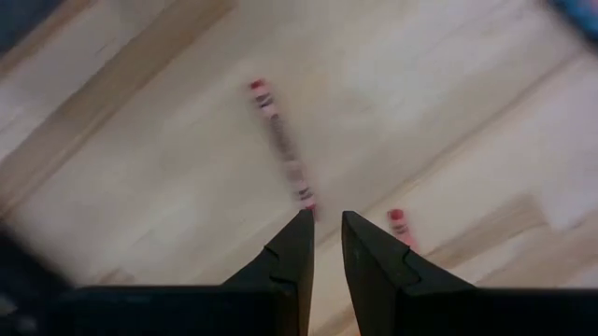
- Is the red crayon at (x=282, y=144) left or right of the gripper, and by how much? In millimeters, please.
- Left 22 millimeters
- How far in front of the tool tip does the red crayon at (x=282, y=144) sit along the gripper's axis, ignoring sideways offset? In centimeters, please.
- About 8 centimeters
